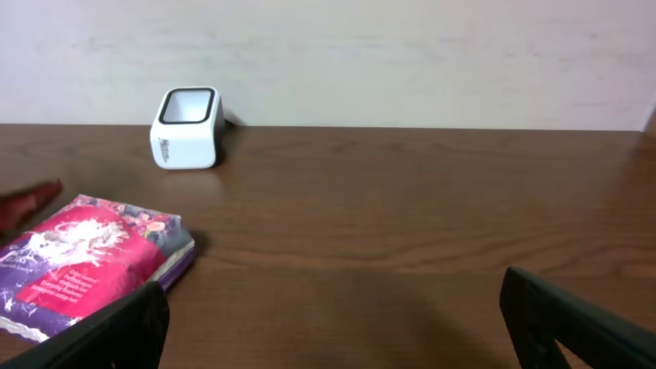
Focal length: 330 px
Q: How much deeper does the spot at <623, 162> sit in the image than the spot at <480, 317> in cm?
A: 22 centimetres
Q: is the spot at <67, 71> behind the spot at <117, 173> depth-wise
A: yes
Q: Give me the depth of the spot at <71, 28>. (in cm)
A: 53 centimetres
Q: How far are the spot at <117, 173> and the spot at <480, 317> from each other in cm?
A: 48 centimetres
